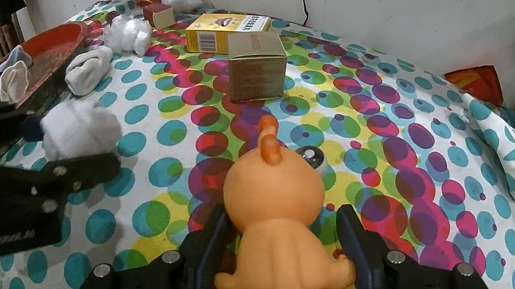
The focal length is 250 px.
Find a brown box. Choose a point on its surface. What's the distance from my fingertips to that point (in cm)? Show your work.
Where the fingertips would meet: pixel (284, 211), depth ≈ 12.9 cm
Brown box: pixel (257, 55), depth ≈ 17.0 cm
Ahead = object depth - fingertip depth = 17.0 - 12.9 = 4.1 cm
Right of the fingertips ≈ -1.9 cm
Down from the fingertips ≈ -10.0 cm
Distance = √(ahead² + right² + down²) = √(4.1² + (-1.9)² + (-10.0)²) = 11.0 cm
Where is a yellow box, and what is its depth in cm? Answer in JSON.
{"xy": [207, 35], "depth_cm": 23.4}
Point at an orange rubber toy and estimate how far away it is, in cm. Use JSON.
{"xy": [274, 194], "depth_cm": 9.1}
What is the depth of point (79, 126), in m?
0.100
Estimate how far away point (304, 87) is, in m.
0.218
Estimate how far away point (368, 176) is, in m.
0.158
